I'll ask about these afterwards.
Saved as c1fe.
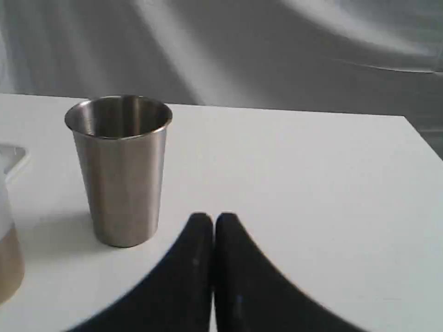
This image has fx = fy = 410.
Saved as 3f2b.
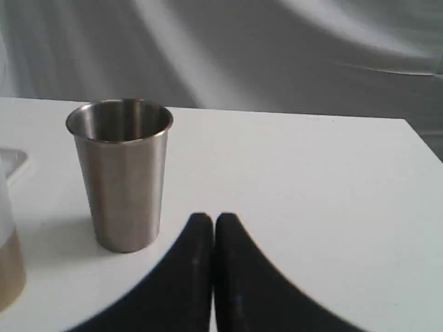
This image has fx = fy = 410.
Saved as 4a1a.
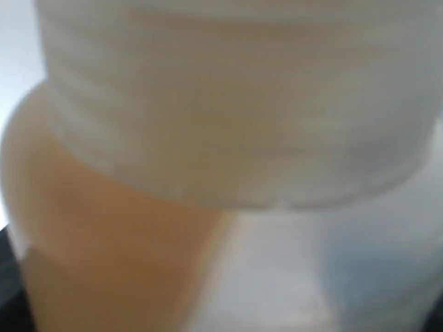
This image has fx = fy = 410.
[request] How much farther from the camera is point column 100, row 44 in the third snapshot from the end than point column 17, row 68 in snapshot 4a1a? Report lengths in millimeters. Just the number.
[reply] 621
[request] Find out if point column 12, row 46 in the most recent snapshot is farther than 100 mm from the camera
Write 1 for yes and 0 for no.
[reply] 1
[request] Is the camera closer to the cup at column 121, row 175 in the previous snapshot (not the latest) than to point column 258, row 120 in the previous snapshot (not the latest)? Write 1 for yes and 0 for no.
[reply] 1
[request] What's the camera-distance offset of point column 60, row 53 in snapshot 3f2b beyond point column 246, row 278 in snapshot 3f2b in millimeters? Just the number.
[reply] 855
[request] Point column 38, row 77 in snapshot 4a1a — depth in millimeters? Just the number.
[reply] 336
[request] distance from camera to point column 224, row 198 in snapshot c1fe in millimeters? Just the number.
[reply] 475
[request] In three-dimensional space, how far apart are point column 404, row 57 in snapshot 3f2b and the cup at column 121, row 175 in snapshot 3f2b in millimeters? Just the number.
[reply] 843
